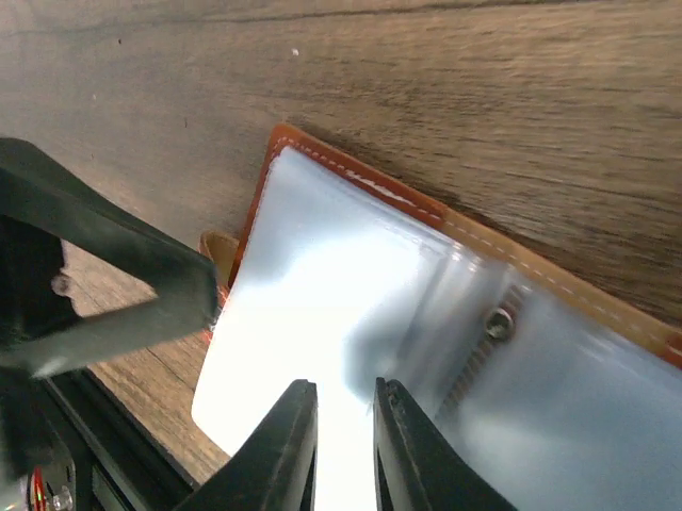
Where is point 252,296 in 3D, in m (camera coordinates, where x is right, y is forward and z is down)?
(-0.025, 0.120, 0.012)

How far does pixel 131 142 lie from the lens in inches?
7.09

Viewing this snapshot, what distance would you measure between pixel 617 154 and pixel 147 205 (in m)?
0.168

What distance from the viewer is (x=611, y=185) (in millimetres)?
72

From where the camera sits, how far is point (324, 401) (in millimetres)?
110

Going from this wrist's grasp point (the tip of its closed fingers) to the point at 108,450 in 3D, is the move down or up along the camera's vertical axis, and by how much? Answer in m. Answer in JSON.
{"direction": "down", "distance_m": 0.077}

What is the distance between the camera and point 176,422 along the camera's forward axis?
0.597 feet

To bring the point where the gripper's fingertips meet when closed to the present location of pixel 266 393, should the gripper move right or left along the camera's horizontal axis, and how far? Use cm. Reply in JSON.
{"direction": "left", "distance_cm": 2.3}

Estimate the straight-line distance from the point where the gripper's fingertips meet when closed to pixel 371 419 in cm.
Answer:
1.1

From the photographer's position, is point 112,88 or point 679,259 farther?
point 112,88

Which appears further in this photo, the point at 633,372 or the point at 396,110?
the point at 396,110

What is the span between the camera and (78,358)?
0.105 m

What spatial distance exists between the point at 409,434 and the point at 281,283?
0.057 m

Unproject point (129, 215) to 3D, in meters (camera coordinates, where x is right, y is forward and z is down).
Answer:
(-0.048, 0.095, -0.009)

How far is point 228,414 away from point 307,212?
7.3 centimetres

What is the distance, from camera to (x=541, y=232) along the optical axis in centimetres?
8.0

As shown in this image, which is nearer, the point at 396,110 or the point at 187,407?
the point at 396,110

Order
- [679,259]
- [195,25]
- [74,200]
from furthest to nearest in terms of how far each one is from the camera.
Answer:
[195,25], [74,200], [679,259]

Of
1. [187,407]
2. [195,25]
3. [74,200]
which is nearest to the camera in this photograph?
[74,200]

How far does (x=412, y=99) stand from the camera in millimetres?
94

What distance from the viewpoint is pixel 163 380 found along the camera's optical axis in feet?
0.607

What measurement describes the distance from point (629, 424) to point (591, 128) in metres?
0.051

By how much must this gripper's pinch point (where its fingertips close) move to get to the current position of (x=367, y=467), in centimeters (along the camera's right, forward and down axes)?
(0.6, 1.0, 1.9)

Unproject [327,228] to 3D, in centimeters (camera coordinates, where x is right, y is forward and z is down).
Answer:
(-0.3, 10.2, -0.7)

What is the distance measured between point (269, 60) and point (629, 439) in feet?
0.407

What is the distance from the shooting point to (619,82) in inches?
2.76

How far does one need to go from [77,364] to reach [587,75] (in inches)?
5.16
